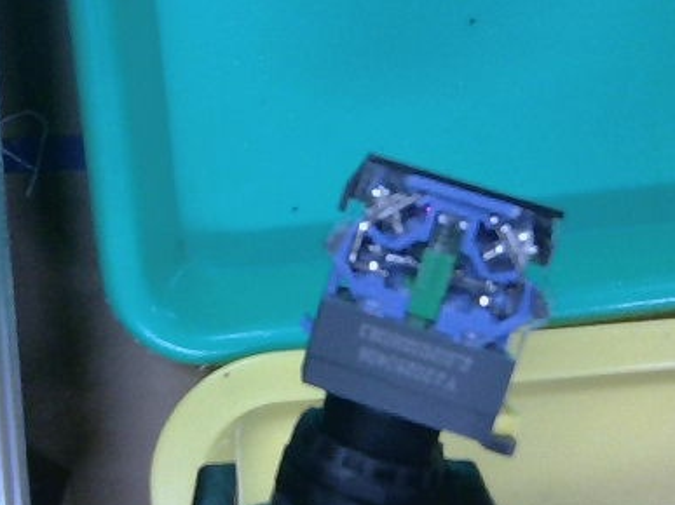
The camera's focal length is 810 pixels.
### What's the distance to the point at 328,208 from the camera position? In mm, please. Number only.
244

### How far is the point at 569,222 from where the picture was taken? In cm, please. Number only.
25.5

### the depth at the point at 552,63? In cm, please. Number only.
24.5

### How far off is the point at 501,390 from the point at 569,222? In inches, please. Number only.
5.3

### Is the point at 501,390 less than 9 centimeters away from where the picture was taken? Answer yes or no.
No

